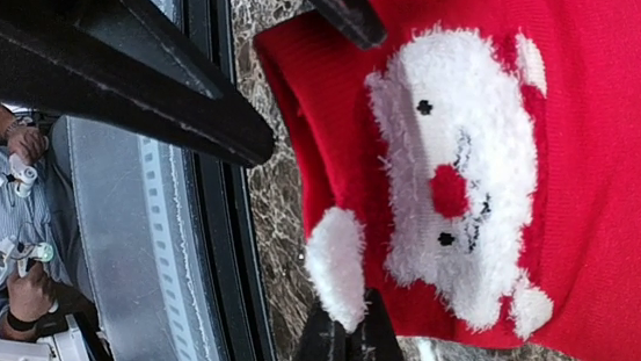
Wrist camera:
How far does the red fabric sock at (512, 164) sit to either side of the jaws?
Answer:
Right by 0.032m.
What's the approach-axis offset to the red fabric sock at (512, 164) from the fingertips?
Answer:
0.012m.
